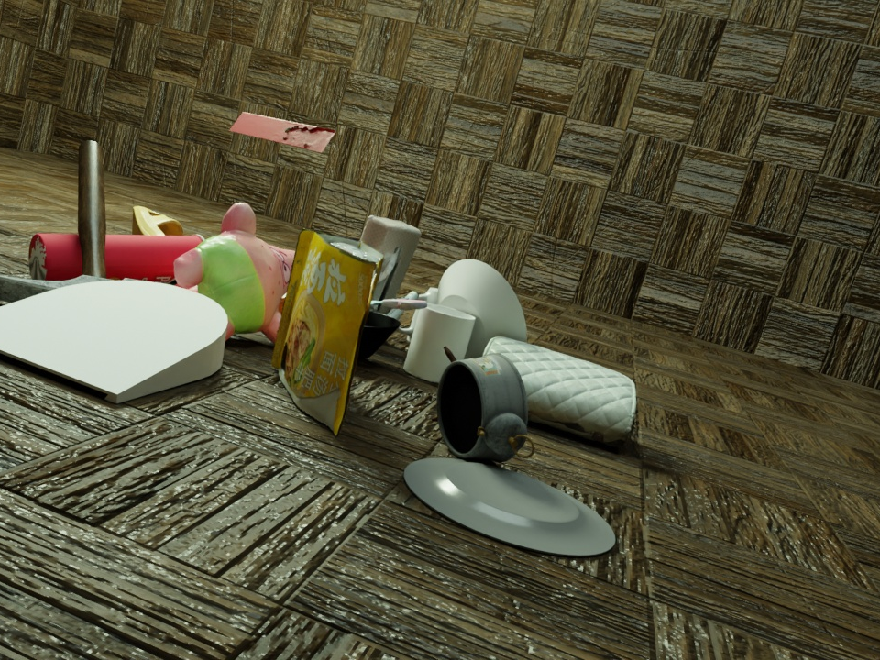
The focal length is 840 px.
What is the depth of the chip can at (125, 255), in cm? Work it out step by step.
Edge pixels: (30, 240), (198, 244)
Actual span across the line of sight ≈ 21.9 cm
Span in pixels = √((198 - 30)² + (244 - 240)²) = 168 px
Depth = focal length × actual span / span in pixels = 840 × 21.9 / 168 = 109.5 cm
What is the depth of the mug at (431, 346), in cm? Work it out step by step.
Edge pixels: (449, 306), (428, 382)
Actual span across the line of sight ≈ 10.5 cm
Span in pixels = √((449 - 428)² + (382 - 306)²) = 79 px
Depth = focal length × actual span / span in pixels = 840 × 10.5 / 79 = 111.6 cm
